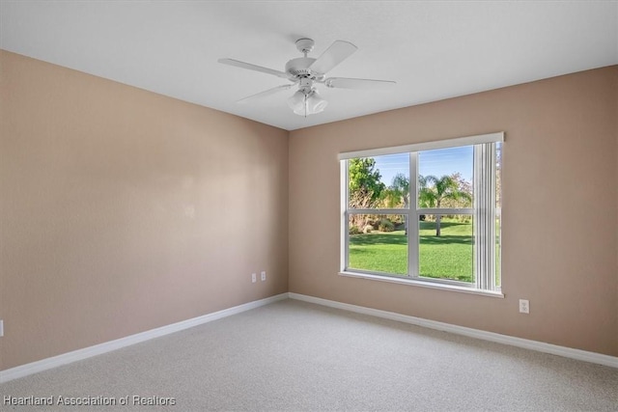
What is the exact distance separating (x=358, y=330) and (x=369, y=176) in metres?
1.92

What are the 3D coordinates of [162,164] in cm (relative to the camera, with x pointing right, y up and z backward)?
(-151, 43, -351)

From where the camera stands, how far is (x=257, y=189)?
4547 millimetres

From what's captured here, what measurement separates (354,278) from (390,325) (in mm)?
775

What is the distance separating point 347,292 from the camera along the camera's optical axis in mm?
4363

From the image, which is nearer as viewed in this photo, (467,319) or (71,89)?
(71,89)

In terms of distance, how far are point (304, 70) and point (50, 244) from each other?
2408 mm

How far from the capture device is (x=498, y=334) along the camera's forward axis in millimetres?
3256

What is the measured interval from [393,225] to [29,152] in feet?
11.9

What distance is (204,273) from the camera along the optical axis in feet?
12.7

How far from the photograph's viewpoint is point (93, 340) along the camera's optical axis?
2951mm

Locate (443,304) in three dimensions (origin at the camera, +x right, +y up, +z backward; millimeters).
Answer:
(1422, -1040, -3594)

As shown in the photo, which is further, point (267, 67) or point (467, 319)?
point (467, 319)

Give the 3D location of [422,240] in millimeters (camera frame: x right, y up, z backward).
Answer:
(1317, -403, -3949)

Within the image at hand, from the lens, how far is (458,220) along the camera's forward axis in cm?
369

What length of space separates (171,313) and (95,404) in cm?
135

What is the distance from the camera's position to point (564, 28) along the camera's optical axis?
218 centimetres

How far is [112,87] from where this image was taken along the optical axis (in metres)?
3.11

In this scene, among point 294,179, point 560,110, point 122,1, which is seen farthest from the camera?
point 294,179

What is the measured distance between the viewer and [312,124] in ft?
15.4

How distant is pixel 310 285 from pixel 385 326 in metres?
1.36

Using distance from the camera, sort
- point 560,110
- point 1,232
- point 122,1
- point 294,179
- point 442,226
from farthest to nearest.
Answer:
1. point 294,179
2. point 442,226
3. point 560,110
4. point 1,232
5. point 122,1

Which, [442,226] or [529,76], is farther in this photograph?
[442,226]
